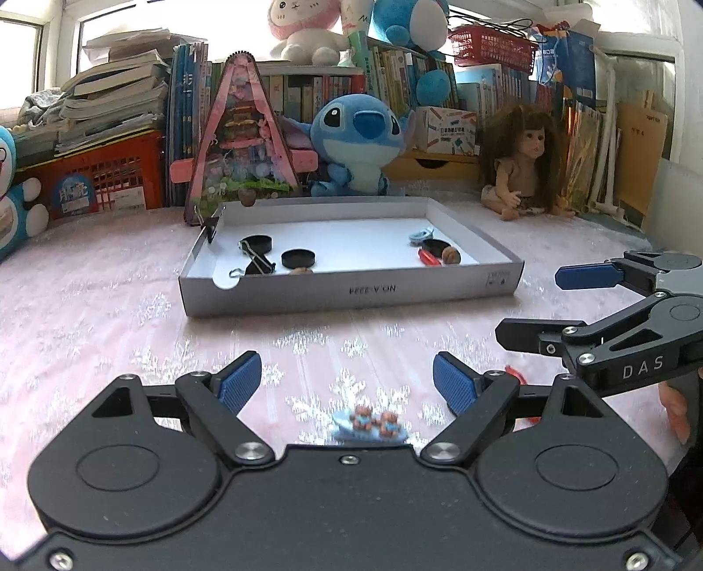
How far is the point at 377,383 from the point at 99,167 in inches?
22.49

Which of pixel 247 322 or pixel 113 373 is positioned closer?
pixel 113 373

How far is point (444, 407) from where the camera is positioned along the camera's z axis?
0.176 metres

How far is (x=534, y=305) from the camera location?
0.928 ft

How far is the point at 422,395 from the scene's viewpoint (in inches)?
7.30

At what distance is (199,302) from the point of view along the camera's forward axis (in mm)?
232

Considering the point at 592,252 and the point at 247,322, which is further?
the point at 592,252

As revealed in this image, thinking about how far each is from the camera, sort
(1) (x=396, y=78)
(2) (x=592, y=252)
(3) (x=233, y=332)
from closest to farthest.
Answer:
(3) (x=233, y=332), (2) (x=592, y=252), (1) (x=396, y=78)

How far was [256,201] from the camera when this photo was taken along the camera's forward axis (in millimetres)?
432

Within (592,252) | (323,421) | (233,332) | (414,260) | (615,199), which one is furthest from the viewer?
(615,199)

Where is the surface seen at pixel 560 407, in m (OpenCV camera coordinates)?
(0.056, 0.035, 0.069)

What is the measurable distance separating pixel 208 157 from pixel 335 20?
428mm

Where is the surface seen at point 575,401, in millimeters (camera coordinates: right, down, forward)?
(67, 37, 76)

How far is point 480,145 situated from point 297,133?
372 millimetres

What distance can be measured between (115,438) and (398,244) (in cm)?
36.2

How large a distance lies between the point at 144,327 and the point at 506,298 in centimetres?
32.2

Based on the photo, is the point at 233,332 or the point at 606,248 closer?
the point at 233,332

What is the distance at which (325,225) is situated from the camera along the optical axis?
0.436m

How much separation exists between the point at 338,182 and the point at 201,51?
338 millimetres

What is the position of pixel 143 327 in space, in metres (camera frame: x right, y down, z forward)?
(-0.163, 0.040, 0.220)

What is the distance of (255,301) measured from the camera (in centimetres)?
24.1

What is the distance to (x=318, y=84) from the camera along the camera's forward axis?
0.535 m

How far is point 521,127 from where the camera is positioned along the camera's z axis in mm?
511
